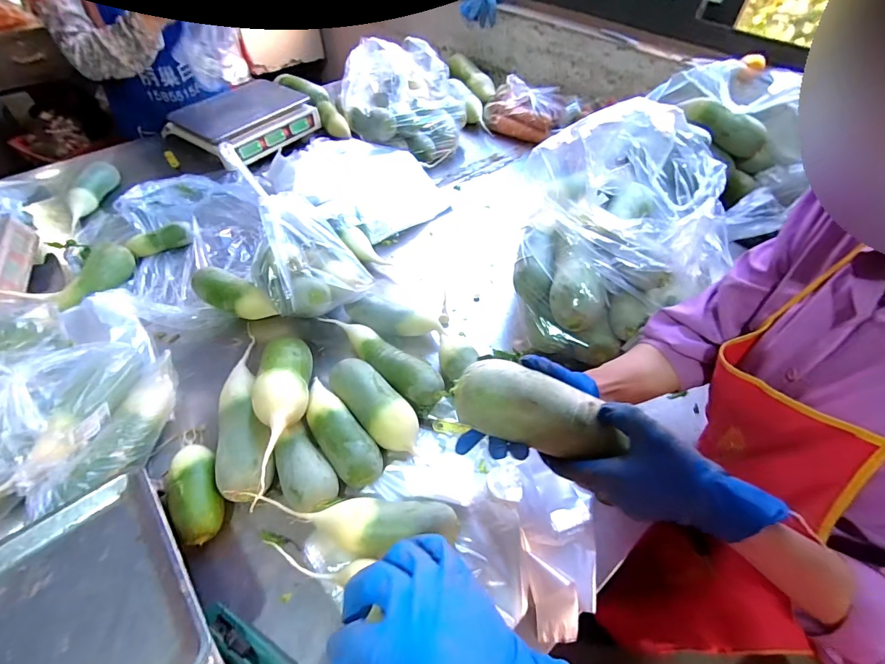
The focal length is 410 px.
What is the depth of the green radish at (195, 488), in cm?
54.0
